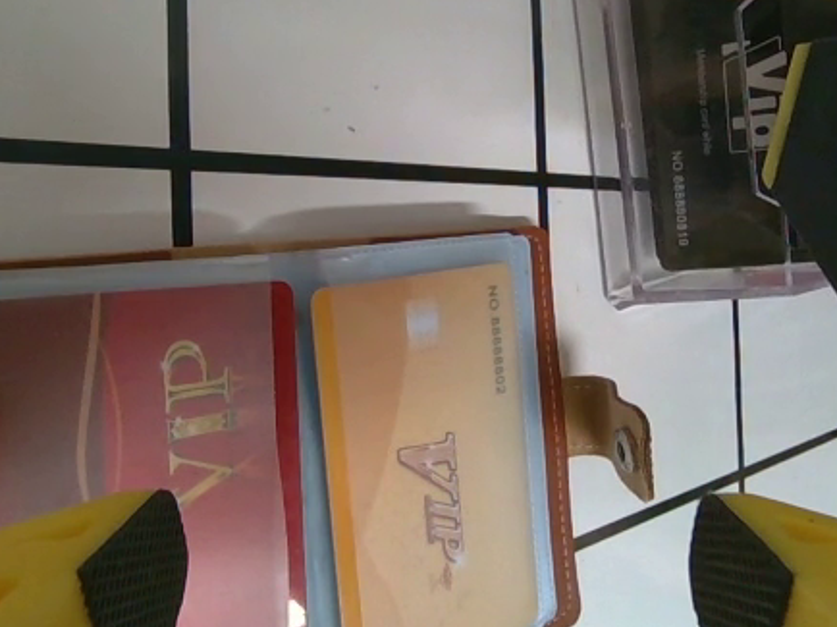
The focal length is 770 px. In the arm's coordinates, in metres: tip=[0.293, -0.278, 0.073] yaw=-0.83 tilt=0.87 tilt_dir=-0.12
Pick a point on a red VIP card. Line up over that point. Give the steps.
Red VIP card: at (93, 394)
Going straight down, the gripper lands at: (238, 461)
Error right in the picture ≈ -0.024 m
Error up in the picture ≈ 0.014 m
Picture right, in the arm's axes = (cos(yaw), sin(yaw)) = (cos(-0.83), sin(-0.83)) = (0.675, -0.738)
Picture up, in the arm's axes = (-sin(yaw), cos(yaw)) = (0.738, 0.675)
Move = error right × picture right + error up × picture up = -0.024 × (0.675, -0.738) + 0.014 × (0.738, 0.675) = (-0.006, 0.027) m
Goal = tip + move = (0.293, -0.278) + (-0.006, 0.027) = (0.287, -0.251) m
Distance to move = √((-0.006)² + 0.027²) = 0.028 m
Lined up before moving (within 0.02 m)? 0.028 ≥ 0.02, so no
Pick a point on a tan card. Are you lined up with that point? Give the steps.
Tan card: at (419, 365)
Going straight down, the gripper lands at: (238, 461)
Error right in the picture ≈ 0.041 m
Error up in the picture ≈ 0.014 m
Picture right, in the arm's axes = (cos(yaw), sin(yaw)) = (cos(-0.83), sin(-0.83)) = (0.675, -0.738)
Picture up, in the arm's axes = (-sin(yaw), cos(yaw)) = (0.738, 0.675)
Move = error right × picture right + error up × picture up = 0.041 × (0.675, -0.738) + 0.014 × (0.738, 0.675) = (0.038, -0.021) m
Goal = tip + move = (0.293, -0.278) + (0.038, -0.021) = (0.331, -0.299) m
Distance to move = √(0.038² + (-0.021)²) = 0.043 m
Lined up (within 0.02 m)? 0.043 ≥ 0.02, so no
